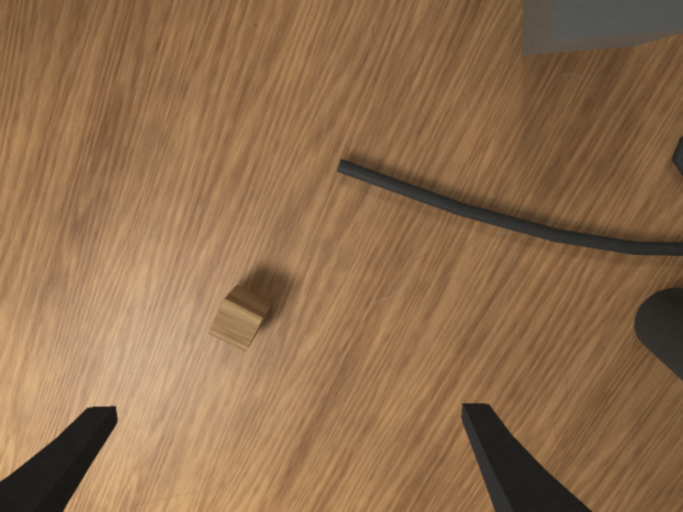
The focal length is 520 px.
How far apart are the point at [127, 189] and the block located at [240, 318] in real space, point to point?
0.090 m
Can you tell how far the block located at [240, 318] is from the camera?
0.256 m
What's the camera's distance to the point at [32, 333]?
0.295 m
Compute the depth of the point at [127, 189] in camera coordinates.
0.266 m
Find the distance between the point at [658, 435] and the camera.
0.275 m
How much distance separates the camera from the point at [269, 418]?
0.295 m
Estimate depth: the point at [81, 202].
0.271 m
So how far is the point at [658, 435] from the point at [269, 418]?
0.211 m
